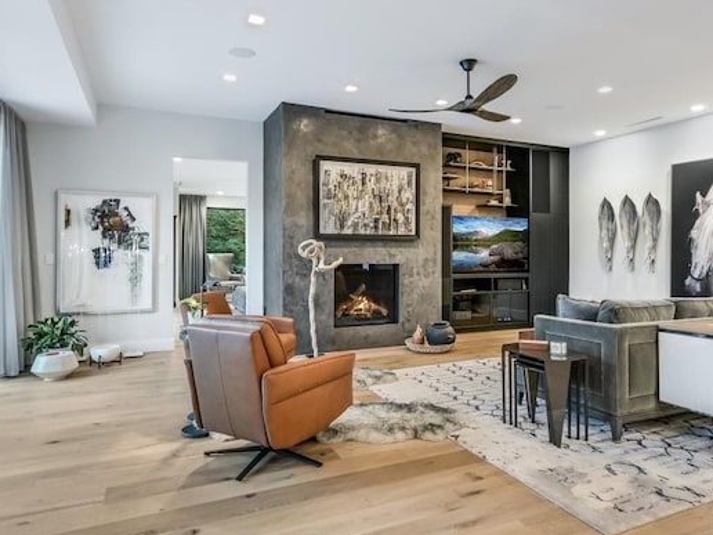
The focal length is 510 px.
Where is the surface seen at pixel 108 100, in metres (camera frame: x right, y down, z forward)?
(-2.90, -1.97, 6.04)

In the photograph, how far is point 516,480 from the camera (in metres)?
2.81

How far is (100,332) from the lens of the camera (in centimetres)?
630

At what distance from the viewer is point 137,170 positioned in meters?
6.40

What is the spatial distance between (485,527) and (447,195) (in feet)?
20.4

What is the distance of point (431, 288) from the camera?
6989 mm

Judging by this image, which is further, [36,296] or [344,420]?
[36,296]

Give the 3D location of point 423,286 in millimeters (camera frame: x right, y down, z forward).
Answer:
(931, 262, 6932)

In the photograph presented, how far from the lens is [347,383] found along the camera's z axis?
3349 millimetres

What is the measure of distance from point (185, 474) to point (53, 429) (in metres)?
1.45

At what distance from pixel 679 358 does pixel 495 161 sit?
217 inches

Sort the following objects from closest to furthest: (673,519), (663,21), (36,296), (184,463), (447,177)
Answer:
1. (673,519)
2. (184,463)
3. (663,21)
4. (36,296)
5. (447,177)

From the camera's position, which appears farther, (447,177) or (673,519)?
(447,177)

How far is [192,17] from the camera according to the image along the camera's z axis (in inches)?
150

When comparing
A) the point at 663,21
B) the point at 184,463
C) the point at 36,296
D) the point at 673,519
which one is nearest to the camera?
the point at 673,519

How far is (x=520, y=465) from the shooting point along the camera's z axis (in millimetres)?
2991

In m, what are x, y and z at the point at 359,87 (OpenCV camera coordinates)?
(0.04, -1.94, 5.39)

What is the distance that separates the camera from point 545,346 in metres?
3.43

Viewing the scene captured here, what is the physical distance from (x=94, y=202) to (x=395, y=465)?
16.5ft

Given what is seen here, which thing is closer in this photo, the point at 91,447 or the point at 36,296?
the point at 91,447

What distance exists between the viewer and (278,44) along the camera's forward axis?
428 centimetres

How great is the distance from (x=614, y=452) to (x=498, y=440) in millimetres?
714

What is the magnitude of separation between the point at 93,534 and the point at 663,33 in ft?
16.6
